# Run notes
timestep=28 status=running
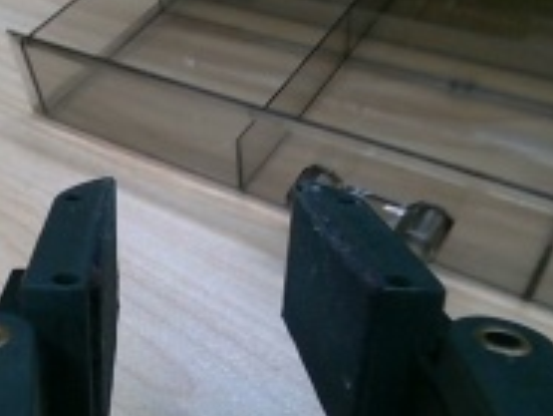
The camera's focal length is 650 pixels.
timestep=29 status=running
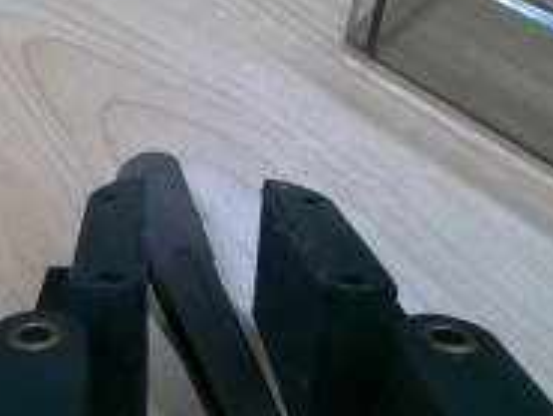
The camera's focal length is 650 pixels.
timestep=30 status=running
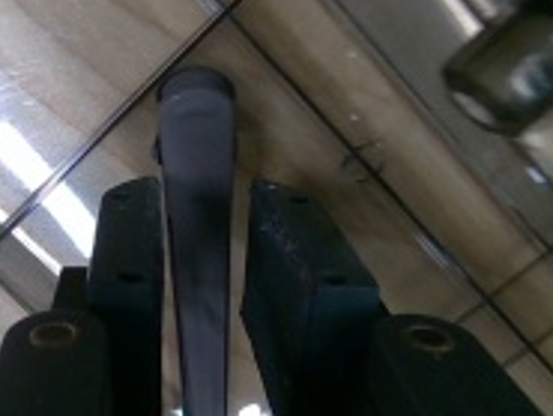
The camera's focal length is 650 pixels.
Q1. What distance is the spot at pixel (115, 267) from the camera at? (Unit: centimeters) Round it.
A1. It's 7 centimeters away.

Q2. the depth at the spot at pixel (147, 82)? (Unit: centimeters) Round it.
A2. Somewhere near 11 centimeters.

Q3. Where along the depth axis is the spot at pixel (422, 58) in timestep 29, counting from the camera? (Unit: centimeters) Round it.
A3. Its depth is about 14 centimeters.

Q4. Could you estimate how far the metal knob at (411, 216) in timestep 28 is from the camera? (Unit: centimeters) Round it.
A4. Looks like 14 centimeters.

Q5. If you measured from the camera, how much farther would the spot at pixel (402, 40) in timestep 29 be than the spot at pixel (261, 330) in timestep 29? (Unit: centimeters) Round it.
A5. I'd say 5 centimeters.

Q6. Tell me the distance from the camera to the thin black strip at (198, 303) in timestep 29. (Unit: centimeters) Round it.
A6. I'd say 10 centimeters.

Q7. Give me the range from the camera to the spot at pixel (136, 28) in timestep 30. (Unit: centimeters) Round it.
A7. About 11 centimeters from the camera.

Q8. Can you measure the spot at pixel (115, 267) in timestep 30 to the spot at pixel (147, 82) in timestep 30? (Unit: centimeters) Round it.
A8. Best guess: 5 centimeters.

